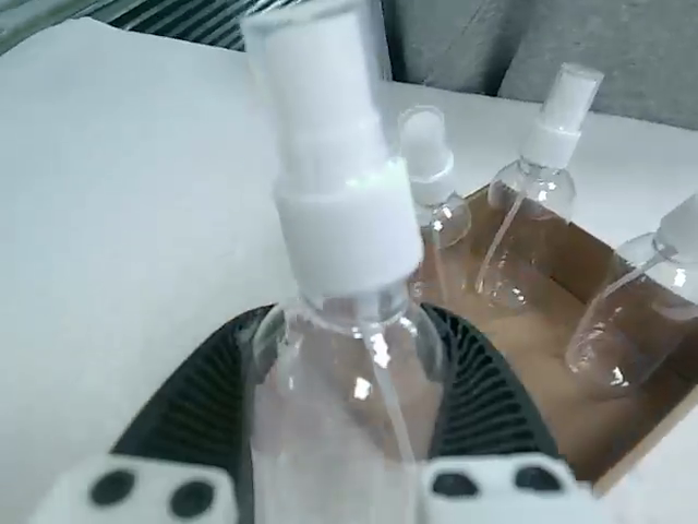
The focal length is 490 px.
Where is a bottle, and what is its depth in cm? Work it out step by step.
Position in the image: (531, 191)
Edges: (496, 175), (574, 193)
Span in the image = sqrt((574 - 496)^2 + (193 - 175)^2) = 80 px
Real span ≈ 3.9 cm
Distance from the camera = focal length * real span / span in the image = 490 * 3.9 / 80 = 23.9 cm
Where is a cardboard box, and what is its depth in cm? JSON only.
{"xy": [602, 433], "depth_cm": 25.8}
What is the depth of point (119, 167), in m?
0.46
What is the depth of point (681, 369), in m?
0.27
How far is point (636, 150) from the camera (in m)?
0.41
